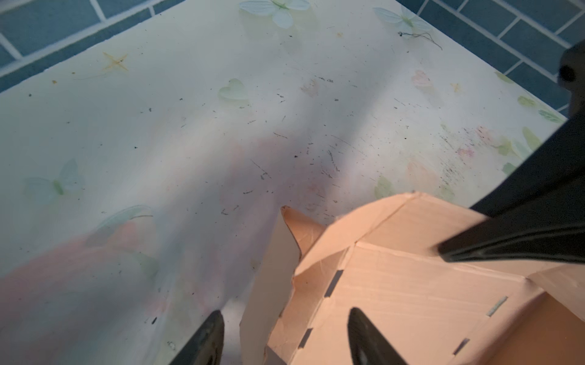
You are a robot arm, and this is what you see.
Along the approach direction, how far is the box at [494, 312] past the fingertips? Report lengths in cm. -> roughly 4.0 centimetres
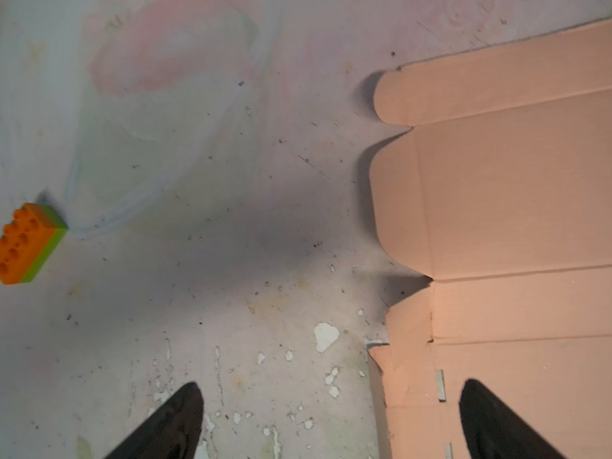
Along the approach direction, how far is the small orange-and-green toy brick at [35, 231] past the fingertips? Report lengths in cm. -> roughly 15.9 centimetres
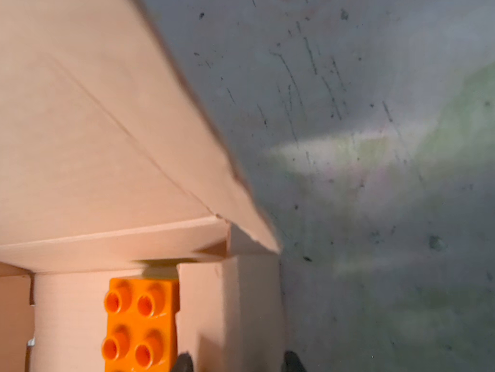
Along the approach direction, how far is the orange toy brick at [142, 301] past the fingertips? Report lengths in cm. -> roughly 3.1 centimetres
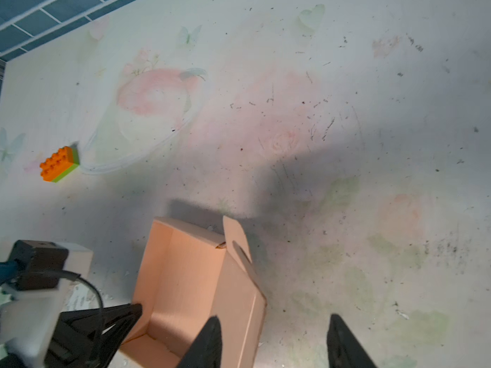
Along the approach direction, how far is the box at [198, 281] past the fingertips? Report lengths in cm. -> roughly 16.1 centimetres
